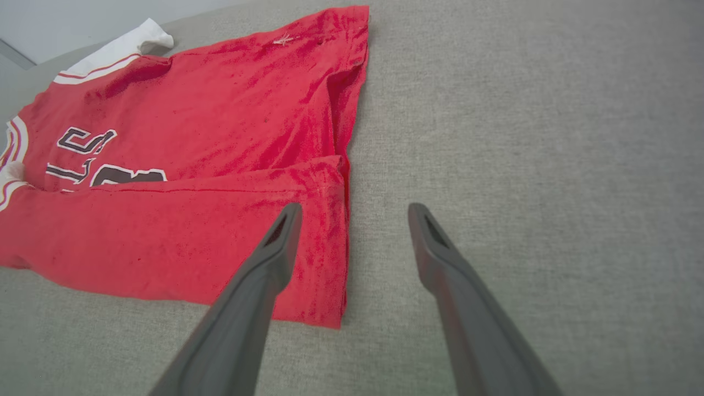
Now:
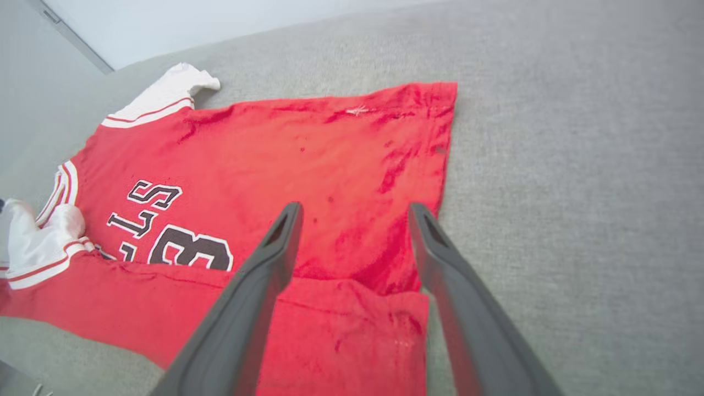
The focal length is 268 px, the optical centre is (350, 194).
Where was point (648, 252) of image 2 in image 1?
[590, 304]
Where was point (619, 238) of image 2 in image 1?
[559, 288]
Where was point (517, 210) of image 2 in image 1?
hidden
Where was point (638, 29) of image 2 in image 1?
[594, 15]
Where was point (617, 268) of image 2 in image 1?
[555, 325]
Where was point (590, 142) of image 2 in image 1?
[534, 165]
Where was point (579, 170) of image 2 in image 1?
[519, 202]
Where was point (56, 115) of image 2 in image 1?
out of view
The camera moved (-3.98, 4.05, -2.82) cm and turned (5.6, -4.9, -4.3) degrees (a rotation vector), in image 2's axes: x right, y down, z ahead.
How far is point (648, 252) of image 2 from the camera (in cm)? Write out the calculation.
Match in image 1: (590, 304)
Lens distortion: too large to triangulate
Depth by eye ~ 13.3 cm
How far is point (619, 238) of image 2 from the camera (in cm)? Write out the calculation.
Match in image 1: (559, 288)
Lens distortion: too large to triangulate
Depth by eye ~ 14.0 cm
